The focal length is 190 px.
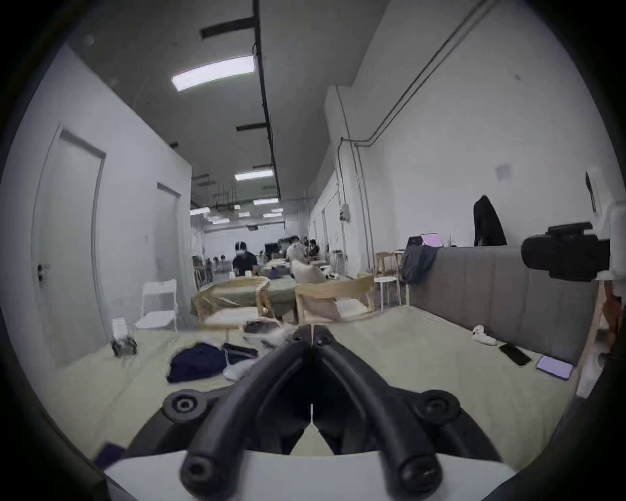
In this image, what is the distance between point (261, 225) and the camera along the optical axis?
23.596ft

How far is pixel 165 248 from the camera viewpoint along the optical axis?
2478 mm

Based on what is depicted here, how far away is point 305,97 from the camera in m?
3.992

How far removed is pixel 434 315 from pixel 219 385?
1.062 metres

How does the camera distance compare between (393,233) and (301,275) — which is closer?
(301,275)

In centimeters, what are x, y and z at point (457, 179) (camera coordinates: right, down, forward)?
(175.1, -86.4, 168.8)

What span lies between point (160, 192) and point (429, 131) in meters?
4.260

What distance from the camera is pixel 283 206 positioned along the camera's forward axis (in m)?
7.441

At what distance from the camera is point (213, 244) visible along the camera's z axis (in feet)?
22.352

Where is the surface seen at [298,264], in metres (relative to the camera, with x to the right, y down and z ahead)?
(-0.096, 0.088, 1.206)

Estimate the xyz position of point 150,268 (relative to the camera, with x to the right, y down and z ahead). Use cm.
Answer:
(-231.4, 24.7, 197.4)

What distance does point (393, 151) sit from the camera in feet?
9.659

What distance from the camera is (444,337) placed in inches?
23.94

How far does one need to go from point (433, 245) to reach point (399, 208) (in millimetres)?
1414

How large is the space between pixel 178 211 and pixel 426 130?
4440 mm

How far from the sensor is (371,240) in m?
3.766

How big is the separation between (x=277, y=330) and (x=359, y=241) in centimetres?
325.5

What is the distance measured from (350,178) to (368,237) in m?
1.339

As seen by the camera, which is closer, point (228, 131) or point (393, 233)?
point (393, 233)

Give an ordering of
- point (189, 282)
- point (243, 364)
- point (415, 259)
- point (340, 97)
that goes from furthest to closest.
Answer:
1. point (340, 97)
2. point (189, 282)
3. point (415, 259)
4. point (243, 364)

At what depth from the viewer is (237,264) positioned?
3261 mm

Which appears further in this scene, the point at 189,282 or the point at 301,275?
the point at 189,282

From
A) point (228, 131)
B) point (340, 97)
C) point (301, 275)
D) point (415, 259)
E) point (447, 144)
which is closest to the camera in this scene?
point (415, 259)
